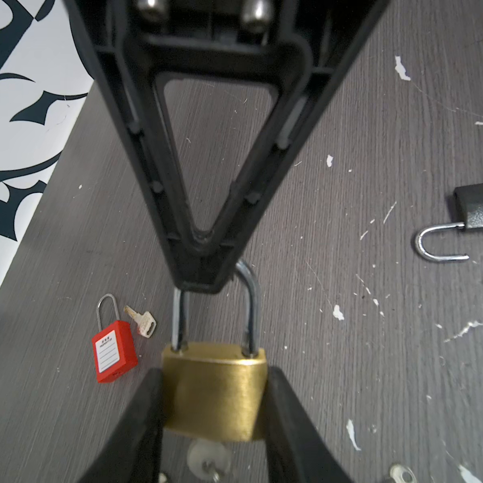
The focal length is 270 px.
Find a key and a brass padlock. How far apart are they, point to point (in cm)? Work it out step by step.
Key: at (147, 324), depth ≈ 29.2 cm
Brass padlock: at (214, 376), depth ≈ 8.8 cm
Gap in the image plane ≈ 8.7 cm
Depth gap = 29.2 - 8.8 = 20.4 cm
Total distance = sqrt(gap in the image plane^2 + depth gap^2) = sqrt(8.7^2 + 20.4^2) = 22.2 cm
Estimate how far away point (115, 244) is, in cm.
36.6
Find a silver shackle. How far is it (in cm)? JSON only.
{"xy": [251, 324], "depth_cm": 9.3}
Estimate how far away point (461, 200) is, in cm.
19.8
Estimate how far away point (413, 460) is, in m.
0.17
